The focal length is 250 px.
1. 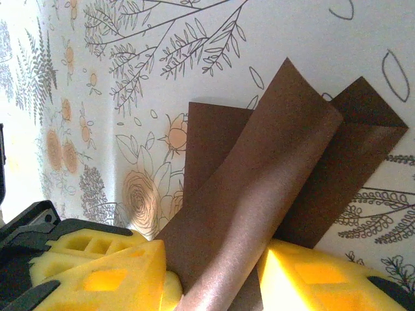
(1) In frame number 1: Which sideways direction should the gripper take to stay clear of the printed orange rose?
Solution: right
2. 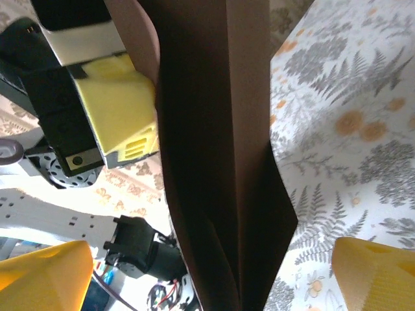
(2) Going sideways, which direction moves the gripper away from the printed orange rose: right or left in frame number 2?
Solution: left
